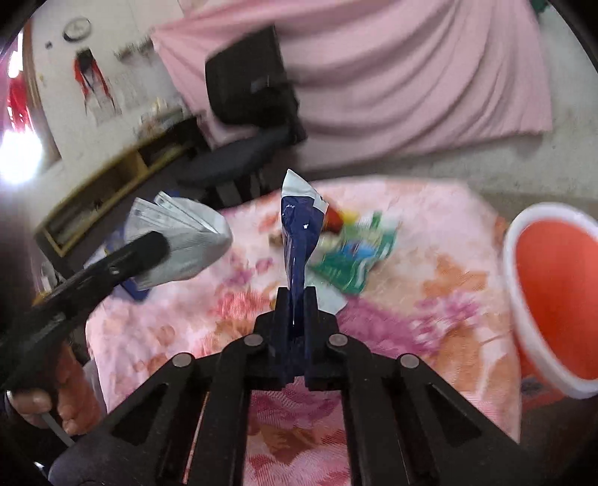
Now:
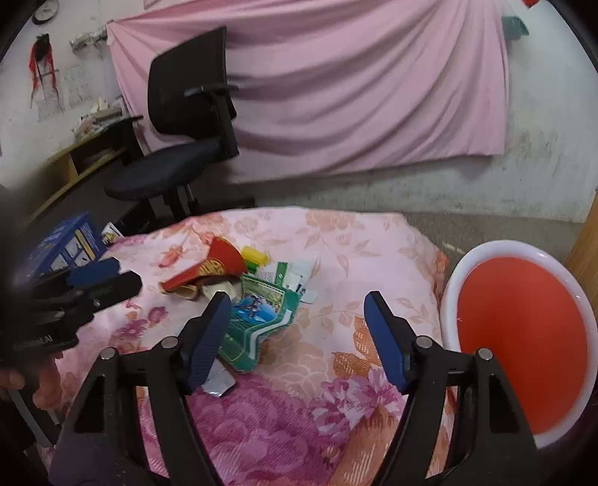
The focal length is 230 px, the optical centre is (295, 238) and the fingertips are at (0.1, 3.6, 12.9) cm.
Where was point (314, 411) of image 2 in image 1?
[412, 323]
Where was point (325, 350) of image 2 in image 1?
[415, 279]
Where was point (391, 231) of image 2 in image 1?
[458, 194]
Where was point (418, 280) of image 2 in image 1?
[483, 230]
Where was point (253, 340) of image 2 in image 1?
[360, 269]
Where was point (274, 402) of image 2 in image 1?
[379, 318]
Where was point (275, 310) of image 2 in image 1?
[376, 248]
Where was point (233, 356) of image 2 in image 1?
[344, 283]
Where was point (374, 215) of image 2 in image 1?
[442, 182]
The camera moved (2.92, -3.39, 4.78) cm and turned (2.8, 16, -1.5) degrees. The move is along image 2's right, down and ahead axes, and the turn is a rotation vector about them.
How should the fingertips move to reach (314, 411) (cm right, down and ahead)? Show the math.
Match in image 1: (412, 323)
Lens distortion: too large to triangulate
Estimated depth ≈ 11.1 cm
Right of the camera ≈ 1.2 cm
Down from the camera ≈ 10.6 cm
Offset = (right, down, depth) − fingertips = (1.2, 10.6, 11.1) − (0.1, 3.6, 12.9) = (1.1, 7.0, -1.8) cm
Between the fingers? no
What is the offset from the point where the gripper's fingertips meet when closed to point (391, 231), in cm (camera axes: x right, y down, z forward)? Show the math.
Match in image 1: (458, 194)
Lens distortion: too large to triangulate
Estimated depth ≈ 26.0 cm
Right of the camera ≈ 11.6 cm
Down from the camera ≈ -0.9 cm
Offset = (right, down, depth) − fingertips = (11.6, -0.9, 26.0) − (0.1, 3.6, 12.9) = (11.5, -4.5, 13.1) cm
Between the fingers? no
